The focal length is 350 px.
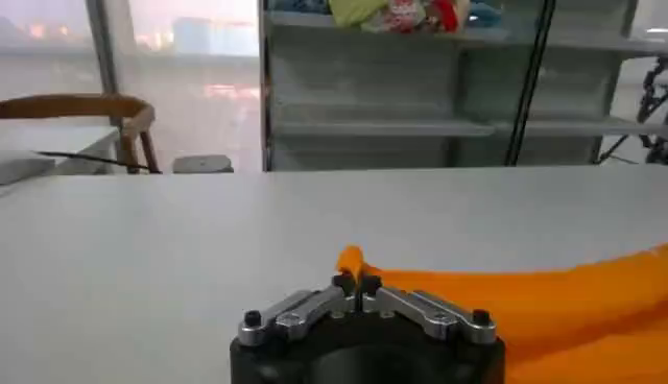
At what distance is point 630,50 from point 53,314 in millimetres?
2053

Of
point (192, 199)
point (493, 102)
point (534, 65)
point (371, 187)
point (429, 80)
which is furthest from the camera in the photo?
point (429, 80)

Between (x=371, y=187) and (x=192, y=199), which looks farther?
(x=371, y=187)

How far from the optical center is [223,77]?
1.655m

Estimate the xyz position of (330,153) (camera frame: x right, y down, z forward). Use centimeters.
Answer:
(-2.3, -20.4, 165.9)

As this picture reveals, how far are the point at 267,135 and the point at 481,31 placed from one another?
34.16 inches

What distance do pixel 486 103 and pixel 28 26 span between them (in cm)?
197.7

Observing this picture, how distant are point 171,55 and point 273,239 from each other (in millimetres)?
1563

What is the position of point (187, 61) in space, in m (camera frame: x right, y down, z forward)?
(-0.694, -0.635, 1.607)

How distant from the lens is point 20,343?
22.9cm

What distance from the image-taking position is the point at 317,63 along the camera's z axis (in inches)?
59.36

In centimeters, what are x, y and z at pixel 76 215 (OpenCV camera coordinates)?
(-30.0, 2.2, 39.7)

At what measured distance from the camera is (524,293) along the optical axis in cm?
29.1

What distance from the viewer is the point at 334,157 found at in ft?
5.477

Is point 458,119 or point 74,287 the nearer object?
point 74,287

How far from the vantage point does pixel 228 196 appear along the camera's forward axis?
1.543ft

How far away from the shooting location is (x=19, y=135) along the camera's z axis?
0.705 m

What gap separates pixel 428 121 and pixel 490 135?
267 millimetres

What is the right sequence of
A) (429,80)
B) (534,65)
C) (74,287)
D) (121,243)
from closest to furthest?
(74,287) < (121,243) < (534,65) < (429,80)

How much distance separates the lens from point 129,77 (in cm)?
158.9

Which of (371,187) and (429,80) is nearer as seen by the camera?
(371,187)

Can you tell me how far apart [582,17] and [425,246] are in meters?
1.614

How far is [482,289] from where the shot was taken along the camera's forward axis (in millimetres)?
287
